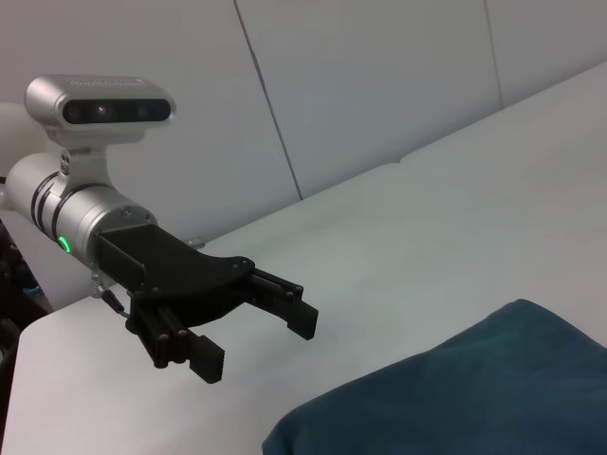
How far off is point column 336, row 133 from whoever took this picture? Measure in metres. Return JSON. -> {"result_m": 0.911}
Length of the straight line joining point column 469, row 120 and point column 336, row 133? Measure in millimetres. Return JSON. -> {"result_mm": 244}
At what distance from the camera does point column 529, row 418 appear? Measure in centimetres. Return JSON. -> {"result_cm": 38.2}
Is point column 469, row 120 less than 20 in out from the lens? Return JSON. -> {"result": false}
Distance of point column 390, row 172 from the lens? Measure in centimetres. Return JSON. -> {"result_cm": 88.9}
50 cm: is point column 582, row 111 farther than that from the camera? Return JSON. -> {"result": true}
